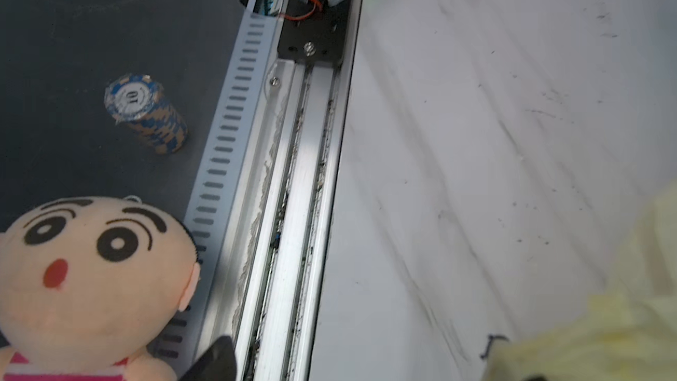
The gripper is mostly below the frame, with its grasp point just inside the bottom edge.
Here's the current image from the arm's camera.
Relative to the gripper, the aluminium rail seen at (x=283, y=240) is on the left.
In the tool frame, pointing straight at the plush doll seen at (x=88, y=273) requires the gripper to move down.
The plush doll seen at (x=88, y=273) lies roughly 0.195m from the fingertips.
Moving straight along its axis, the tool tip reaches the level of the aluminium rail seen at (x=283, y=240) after 0.183m.
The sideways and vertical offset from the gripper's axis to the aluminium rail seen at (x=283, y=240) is 0.070m left and 0.106m down.
